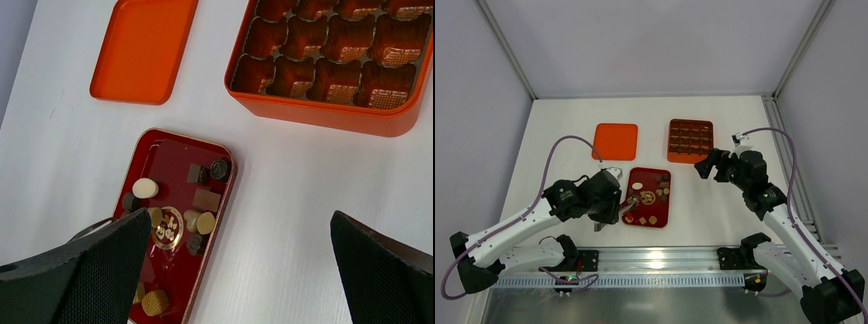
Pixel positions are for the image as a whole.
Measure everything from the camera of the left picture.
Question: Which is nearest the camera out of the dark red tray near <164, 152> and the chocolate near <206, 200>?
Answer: chocolate

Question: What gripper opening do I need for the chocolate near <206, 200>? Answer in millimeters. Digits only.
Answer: 22

